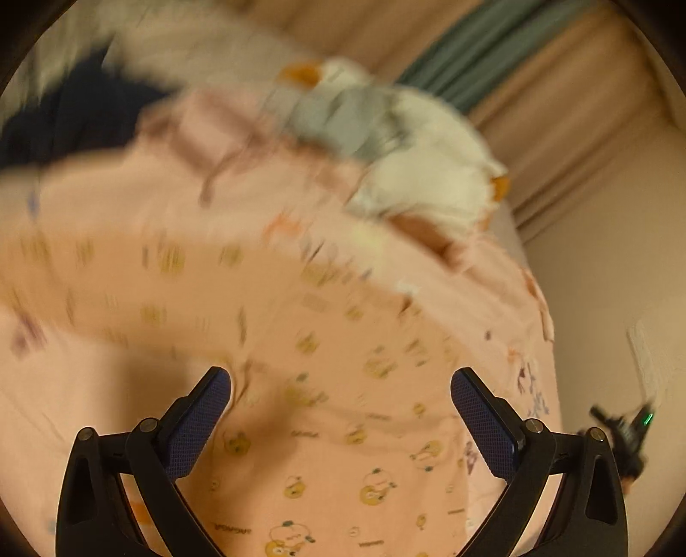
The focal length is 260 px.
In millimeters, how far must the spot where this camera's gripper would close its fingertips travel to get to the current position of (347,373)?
167

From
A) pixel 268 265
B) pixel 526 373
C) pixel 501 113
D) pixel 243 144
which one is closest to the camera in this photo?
pixel 268 265

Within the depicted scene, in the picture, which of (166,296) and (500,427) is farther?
(166,296)

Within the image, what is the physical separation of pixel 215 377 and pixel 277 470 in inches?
5.99

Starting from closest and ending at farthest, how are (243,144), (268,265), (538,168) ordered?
(268,265), (243,144), (538,168)

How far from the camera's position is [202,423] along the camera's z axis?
80 mm

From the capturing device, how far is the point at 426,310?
1.446 feet

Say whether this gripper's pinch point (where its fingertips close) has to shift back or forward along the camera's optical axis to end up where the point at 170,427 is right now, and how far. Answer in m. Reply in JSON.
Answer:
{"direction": "back", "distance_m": 0.067}

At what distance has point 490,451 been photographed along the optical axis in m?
0.071

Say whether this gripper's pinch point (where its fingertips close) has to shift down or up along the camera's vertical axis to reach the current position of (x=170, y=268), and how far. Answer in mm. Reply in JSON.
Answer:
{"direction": "up", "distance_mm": 61}

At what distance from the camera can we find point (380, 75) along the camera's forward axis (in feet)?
2.867

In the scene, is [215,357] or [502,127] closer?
[215,357]

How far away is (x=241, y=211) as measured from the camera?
0.319 metres

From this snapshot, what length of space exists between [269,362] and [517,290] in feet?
2.527

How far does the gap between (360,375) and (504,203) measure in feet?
4.925

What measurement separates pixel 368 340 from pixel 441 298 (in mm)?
233

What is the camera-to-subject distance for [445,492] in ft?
0.832

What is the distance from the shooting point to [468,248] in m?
0.498

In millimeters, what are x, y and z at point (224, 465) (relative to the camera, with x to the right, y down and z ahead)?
(-95, 140, 168)

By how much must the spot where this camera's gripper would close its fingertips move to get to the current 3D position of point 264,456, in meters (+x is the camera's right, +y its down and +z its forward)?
(-0.066, 0.105, 0.060)

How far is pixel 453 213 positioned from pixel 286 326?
1.230 ft

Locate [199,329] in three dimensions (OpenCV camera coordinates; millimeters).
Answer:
(-130, 33, 219)

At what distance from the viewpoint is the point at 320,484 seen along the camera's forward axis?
0.652ft

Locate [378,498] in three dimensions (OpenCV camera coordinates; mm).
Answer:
(39, 213, 214)

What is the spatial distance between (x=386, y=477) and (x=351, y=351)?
0.505ft

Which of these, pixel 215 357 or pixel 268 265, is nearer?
pixel 215 357

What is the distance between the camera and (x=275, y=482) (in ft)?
0.594
